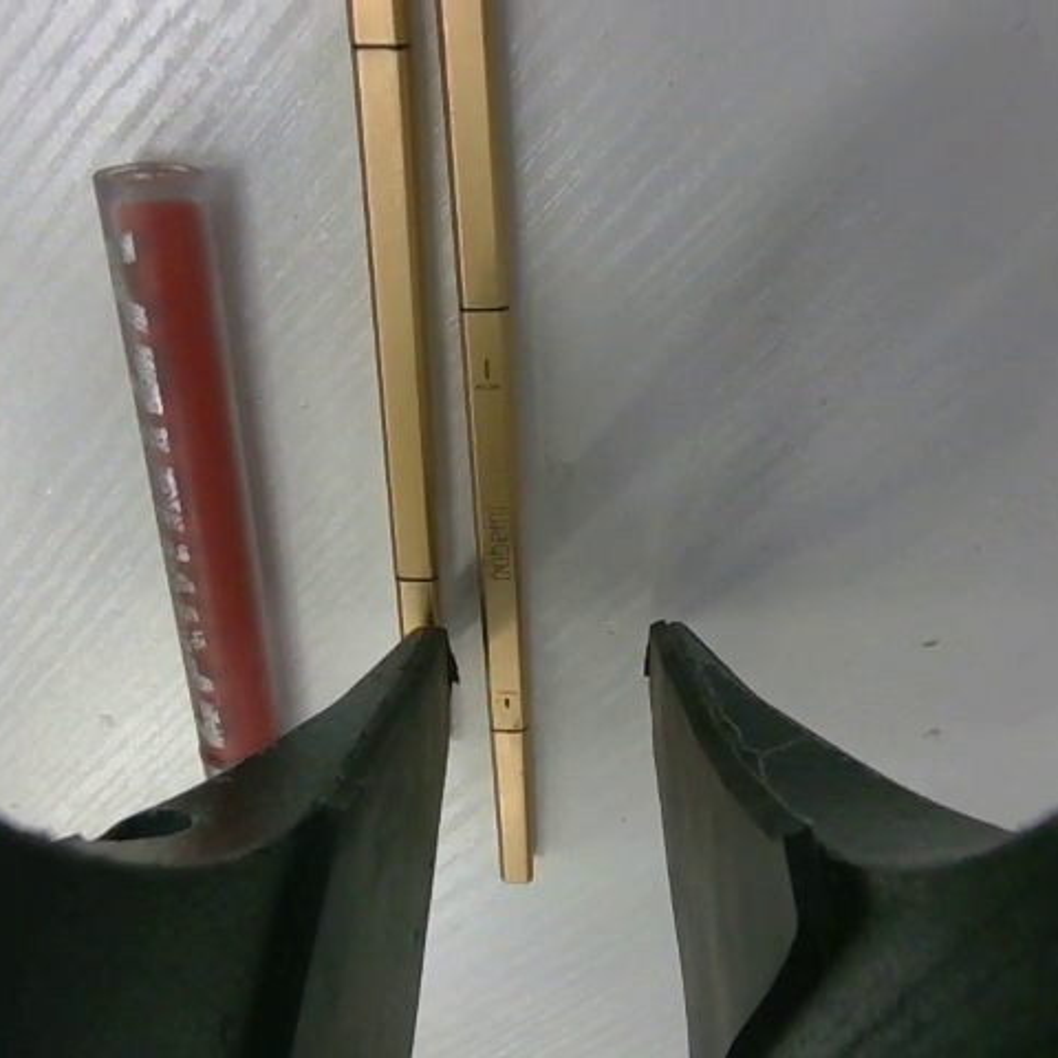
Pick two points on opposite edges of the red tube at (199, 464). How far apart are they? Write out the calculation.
Real span: about 1.2 cm
Opposite edges: (148, 471), (237, 459)
Span in the image = sqrt((237 - 148)^2 + (471 - 459)^2) = 90 px
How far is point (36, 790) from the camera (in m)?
0.178
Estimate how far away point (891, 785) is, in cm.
8.4
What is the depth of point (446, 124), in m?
0.114
